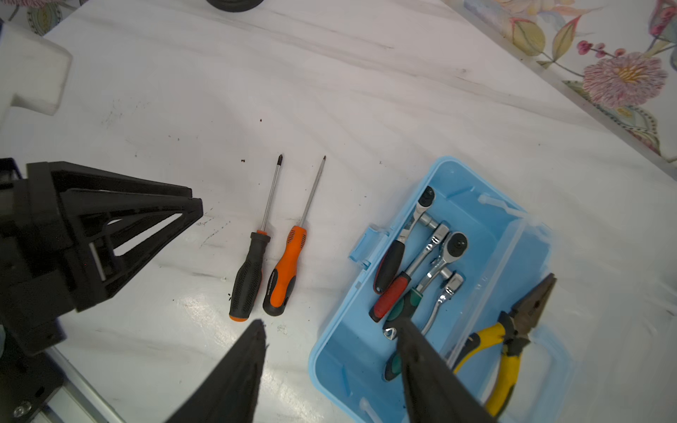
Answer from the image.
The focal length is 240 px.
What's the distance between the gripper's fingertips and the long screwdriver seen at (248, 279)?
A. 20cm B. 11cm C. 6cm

A

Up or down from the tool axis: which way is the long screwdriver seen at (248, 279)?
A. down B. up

A

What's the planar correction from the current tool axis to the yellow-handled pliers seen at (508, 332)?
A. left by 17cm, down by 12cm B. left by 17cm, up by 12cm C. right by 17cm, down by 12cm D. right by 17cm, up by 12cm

C

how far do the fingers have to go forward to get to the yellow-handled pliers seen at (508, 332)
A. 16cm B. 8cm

B

